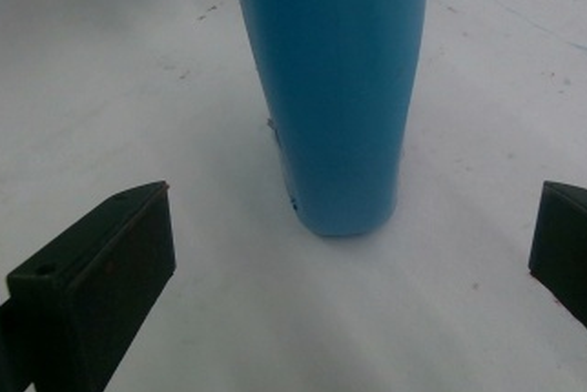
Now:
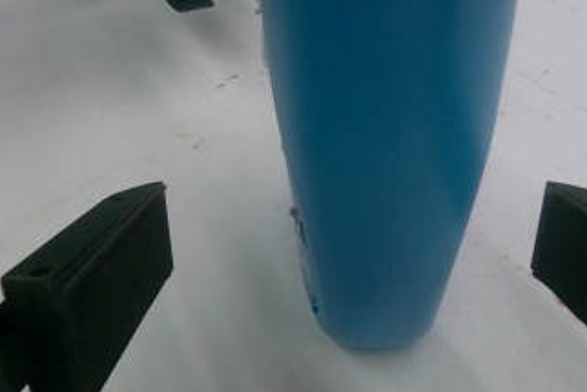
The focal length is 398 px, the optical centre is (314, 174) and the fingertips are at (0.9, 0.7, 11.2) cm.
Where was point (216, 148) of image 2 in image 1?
[201, 77]
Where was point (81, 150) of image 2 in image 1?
[74, 87]
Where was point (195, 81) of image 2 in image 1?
[174, 15]
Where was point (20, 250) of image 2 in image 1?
[36, 177]
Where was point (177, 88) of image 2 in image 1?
[157, 23]
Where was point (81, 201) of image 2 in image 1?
[83, 131]
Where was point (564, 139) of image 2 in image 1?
[518, 56]
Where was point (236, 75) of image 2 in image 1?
[214, 7]
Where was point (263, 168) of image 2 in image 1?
[246, 94]
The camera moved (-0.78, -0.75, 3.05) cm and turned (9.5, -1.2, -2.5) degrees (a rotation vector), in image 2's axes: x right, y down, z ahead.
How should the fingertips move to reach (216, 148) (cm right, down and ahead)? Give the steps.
Same point in image 1: (201, 77)
Lens distortion: small
With the camera's turn undone = (201, 77) rotated by (-9.5, 1.2, 2.5) degrees = (216, 141)
Shift in y = 141 - 148 = -7 px, too small to triangulate
Depth by eye ≈ 27.6 cm
Right of the camera = (x - centre x) * depth / focal length = (216 - 314) * 27.6 / 398 = -6.8 cm
Down from the camera = (y - centre y) * depth / focal length = (148 - 174) * 27.6 / 398 = -1.8 cm
From the fingertips = (right, down, depth) - fingertips = (-6.8, -1.8, 27.6) - (0.9, 0.7, 11.2) = (-7.7, -2.5, 16.4) cm
Would closing now pinch that exact spot? no
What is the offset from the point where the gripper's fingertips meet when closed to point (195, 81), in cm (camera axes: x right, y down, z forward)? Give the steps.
Same point in image 1: (174, 15)
Lens distortion: small
With the camera's turn undone = (174, 15) rotated by (-9.5, 1.2, 2.5) degrees = (195, 83)
Shift in y = 83 - 81 = 2 px, too small to triangulate
Depth by eye ≈ 33.0 cm
Right of the camera = (x - centre x) * depth / focal length = (195 - 314) * 33.0 / 398 = -9.9 cm
Down from the camera = (y - centre y) * depth / focal length = (81 - 174) * 33.0 / 398 = -7.7 cm
From the fingertips = (right, down, depth) - fingertips = (-9.9, -7.7, 33.0) - (0.9, 0.7, 11.2) = (-10.8, -8.4, 21.8) cm
Would closing now pinch that exact spot? no
